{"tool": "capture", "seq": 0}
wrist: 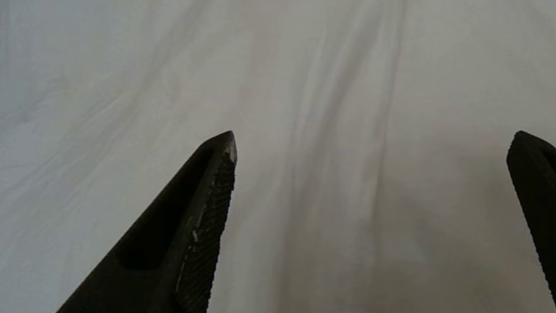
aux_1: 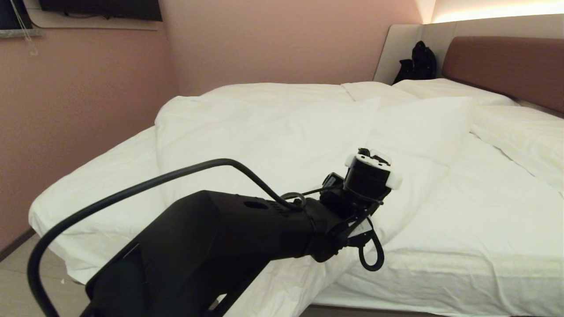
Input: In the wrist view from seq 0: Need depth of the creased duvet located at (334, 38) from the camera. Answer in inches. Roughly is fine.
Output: 9 inches.
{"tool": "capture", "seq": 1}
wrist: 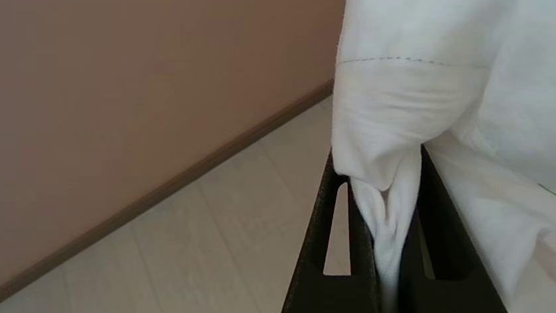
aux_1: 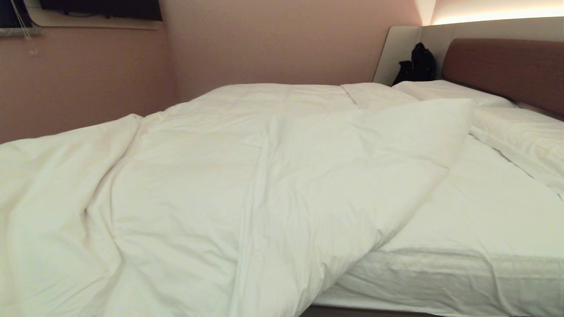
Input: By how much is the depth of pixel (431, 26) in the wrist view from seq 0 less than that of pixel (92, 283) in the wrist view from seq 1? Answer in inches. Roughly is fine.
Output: 39 inches.
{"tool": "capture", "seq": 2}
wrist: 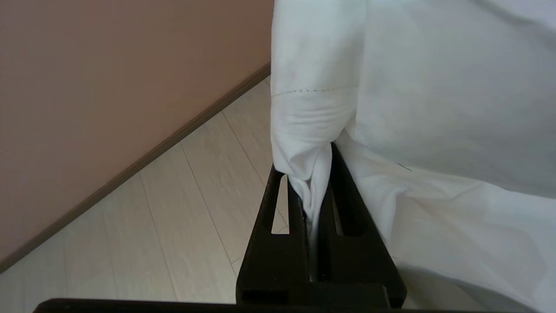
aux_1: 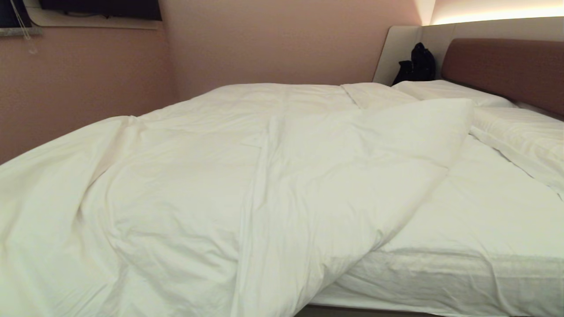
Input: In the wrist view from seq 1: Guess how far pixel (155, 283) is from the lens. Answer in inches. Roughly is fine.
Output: 44 inches.
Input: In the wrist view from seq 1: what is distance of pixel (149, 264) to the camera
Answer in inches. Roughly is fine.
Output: 45 inches.
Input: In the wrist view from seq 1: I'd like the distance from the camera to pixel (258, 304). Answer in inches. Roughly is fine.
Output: 39 inches.
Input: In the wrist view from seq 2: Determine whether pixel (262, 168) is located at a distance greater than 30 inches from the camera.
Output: Yes.
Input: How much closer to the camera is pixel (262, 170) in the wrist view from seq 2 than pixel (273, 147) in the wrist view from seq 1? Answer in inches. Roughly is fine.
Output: 12 inches.
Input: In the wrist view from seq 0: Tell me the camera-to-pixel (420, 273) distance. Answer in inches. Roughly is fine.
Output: 6 inches.
